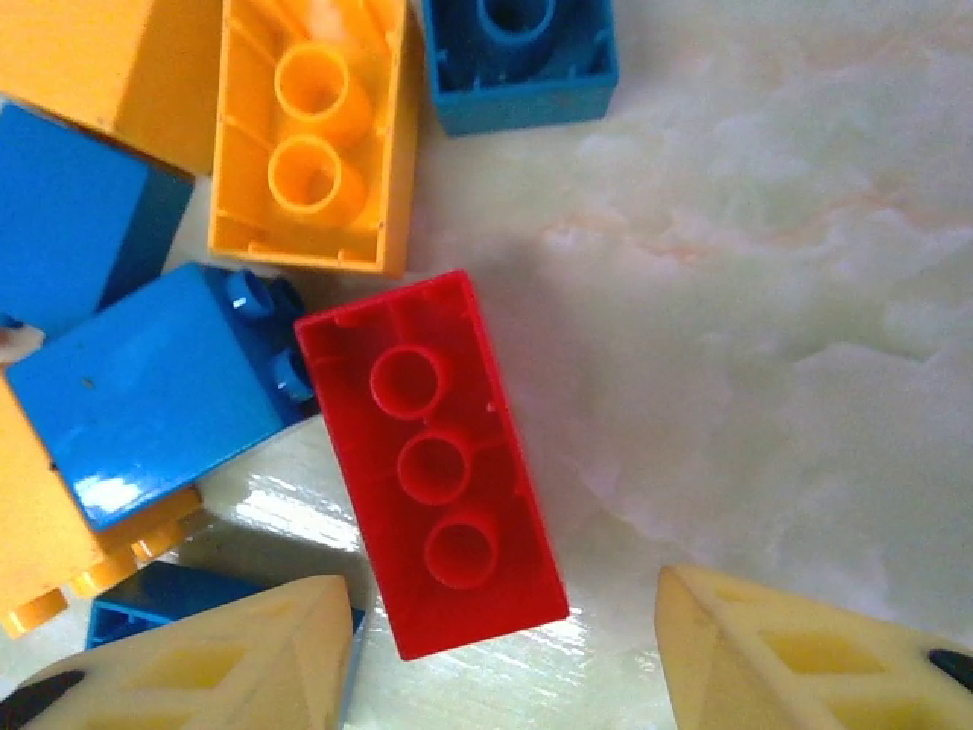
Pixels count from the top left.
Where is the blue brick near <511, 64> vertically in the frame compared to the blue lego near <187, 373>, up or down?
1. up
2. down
1.

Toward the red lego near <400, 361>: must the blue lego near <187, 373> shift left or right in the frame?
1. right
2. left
1.

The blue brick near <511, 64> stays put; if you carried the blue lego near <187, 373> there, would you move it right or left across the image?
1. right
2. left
1.

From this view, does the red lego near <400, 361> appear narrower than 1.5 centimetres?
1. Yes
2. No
2.

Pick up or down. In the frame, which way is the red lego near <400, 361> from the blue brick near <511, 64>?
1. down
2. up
1.

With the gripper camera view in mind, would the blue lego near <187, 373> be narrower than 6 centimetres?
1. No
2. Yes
2.

